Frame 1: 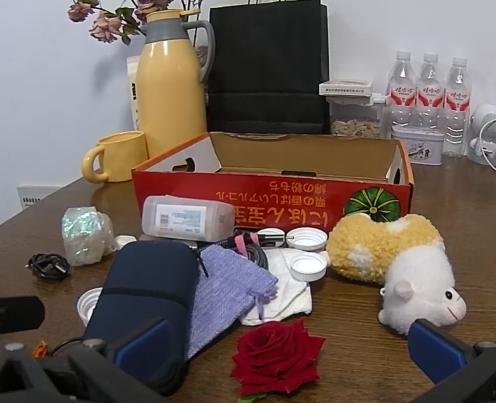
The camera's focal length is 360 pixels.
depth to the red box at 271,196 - 0.385 m
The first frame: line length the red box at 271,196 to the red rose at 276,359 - 0.212 m
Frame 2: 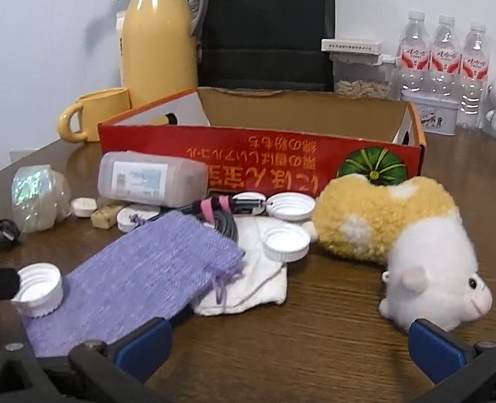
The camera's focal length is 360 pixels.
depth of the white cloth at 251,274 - 0.215 m
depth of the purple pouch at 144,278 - 0.212 m
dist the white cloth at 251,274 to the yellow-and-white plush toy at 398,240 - 0.090 m
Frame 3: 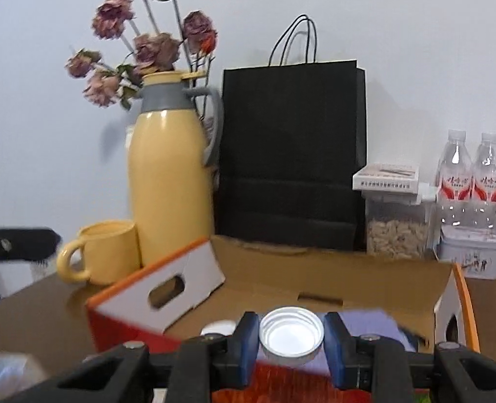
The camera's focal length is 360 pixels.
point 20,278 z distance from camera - 1.334 m
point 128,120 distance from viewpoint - 0.890 m
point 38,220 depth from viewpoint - 1.177 m
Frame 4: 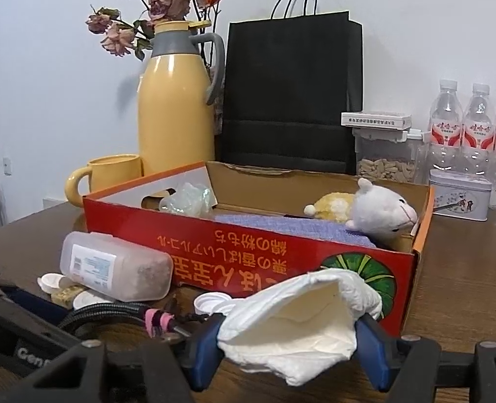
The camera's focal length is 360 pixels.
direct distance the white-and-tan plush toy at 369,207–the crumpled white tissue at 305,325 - 0.214 m
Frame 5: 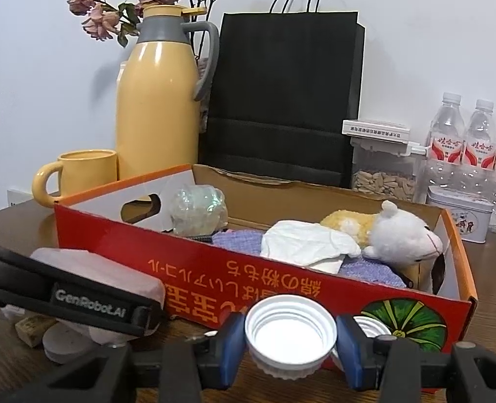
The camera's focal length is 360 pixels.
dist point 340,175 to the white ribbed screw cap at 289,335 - 0.454 m
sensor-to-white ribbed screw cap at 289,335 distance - 0.135 m
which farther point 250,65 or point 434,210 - point 250,65
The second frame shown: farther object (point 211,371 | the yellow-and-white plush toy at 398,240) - the yellow-and-white plush toy at 398,240
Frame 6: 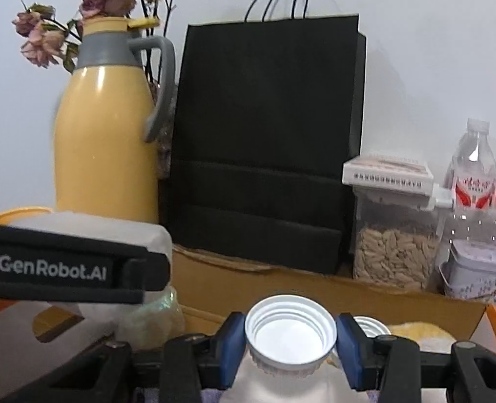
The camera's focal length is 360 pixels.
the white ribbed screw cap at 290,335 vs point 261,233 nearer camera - the white ribbed screw cap at 290,335
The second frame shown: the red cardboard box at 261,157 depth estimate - 0.316 m
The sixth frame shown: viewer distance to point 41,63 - 0.460 m
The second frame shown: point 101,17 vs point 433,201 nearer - point 433,201
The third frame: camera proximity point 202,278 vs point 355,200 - point 202,278
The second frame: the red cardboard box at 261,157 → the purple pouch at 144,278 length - 0.153 m
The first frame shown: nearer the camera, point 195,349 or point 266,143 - point 195,349
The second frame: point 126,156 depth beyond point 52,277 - 0.095 m
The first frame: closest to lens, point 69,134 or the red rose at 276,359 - the red rose at 276,359
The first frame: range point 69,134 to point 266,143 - 0.827 m
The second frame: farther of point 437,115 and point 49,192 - point 437,115
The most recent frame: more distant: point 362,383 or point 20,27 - point 20,27
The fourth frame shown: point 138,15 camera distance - 0.905 m
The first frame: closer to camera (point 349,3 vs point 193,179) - point 193,179
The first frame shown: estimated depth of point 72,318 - 0.286 m
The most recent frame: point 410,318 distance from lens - 0.251 m
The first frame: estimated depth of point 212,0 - 0.806 m
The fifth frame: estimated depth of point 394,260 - 0.275 m
